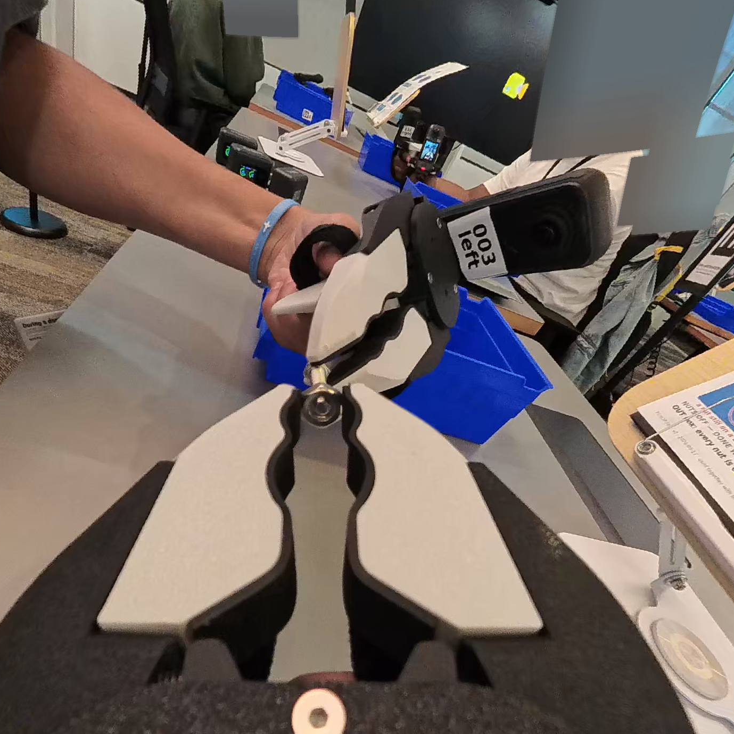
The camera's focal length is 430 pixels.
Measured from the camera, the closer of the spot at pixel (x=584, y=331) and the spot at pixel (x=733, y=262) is the spot at pixel (x=733, y=262).
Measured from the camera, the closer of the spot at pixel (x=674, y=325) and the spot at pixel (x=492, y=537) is the spot at pixel (x=492, y=537).
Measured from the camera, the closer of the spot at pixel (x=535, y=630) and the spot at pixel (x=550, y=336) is the spot at pixel (x=535, y=630).
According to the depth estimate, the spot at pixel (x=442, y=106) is 3.723 m from the camera.
